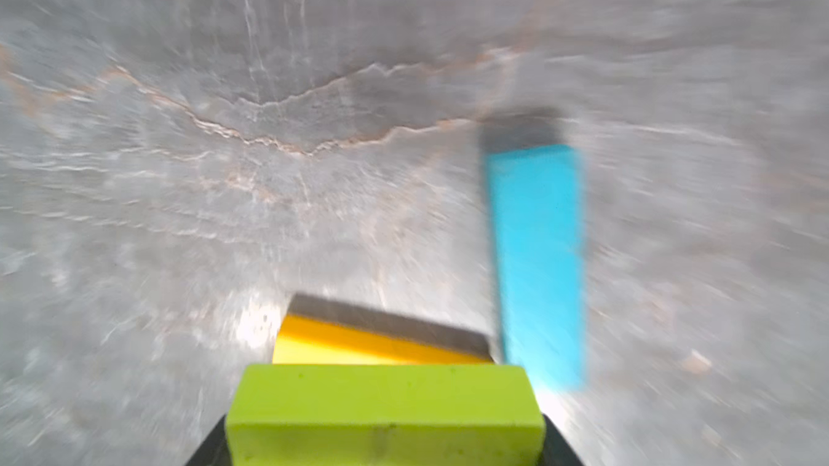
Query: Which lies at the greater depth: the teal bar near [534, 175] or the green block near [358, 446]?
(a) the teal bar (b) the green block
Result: a
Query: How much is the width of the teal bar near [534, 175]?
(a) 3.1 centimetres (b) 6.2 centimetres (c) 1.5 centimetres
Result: a
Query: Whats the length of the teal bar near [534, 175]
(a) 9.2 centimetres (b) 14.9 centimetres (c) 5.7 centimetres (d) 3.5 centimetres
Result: a
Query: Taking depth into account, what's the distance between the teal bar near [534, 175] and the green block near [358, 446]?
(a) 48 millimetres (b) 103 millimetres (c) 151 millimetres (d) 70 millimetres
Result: b
